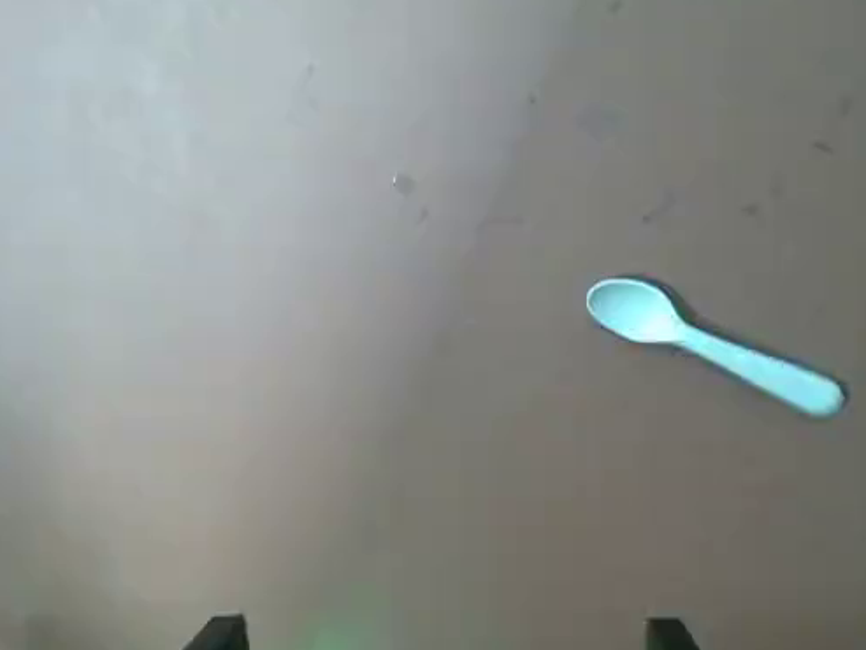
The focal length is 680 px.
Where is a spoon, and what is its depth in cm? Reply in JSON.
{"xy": [710, 346], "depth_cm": 38.9}
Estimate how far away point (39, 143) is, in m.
0.399
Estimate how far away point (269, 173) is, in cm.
38.5
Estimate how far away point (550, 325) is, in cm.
40.4
